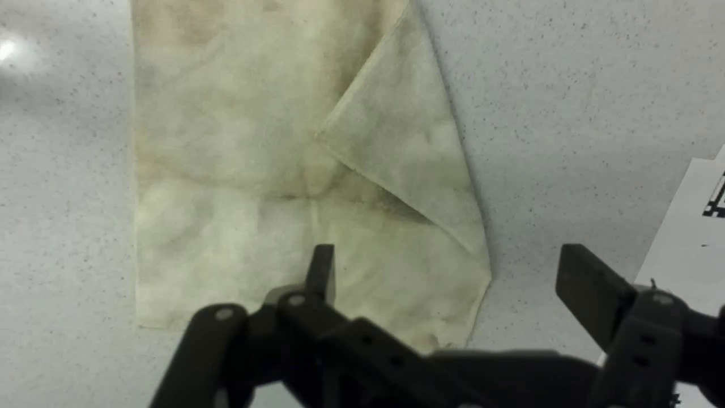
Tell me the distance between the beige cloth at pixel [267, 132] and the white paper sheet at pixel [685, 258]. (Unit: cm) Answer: 37.1
